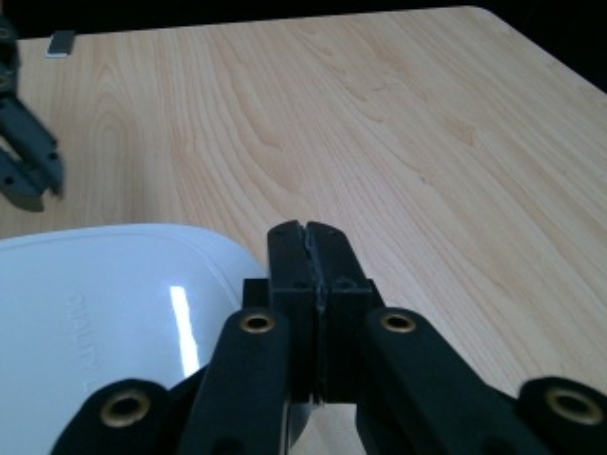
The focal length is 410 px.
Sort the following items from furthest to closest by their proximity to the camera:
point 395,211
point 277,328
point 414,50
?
point 414,50, point 395,211, point 277,328

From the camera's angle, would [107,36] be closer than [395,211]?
No

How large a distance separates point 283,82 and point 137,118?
5.47 inches

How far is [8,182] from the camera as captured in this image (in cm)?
14.9

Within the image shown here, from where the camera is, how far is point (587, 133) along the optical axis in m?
0.383

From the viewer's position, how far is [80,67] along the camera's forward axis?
0.369 metres

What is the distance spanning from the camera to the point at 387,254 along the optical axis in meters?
0.268

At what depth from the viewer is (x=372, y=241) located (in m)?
0.273

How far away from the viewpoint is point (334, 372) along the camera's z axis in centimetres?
7.7

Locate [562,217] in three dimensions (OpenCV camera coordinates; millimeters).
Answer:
(184, -7, 310)

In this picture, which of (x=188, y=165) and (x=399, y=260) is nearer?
(x=399, y=260)

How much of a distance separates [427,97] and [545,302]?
21.6cm

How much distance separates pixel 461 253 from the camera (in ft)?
0.907

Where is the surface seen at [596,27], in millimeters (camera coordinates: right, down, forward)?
(854, -587, 1281)

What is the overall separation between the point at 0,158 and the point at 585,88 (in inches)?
19.83

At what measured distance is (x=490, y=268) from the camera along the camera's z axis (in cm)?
27.1

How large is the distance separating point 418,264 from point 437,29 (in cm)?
34.9

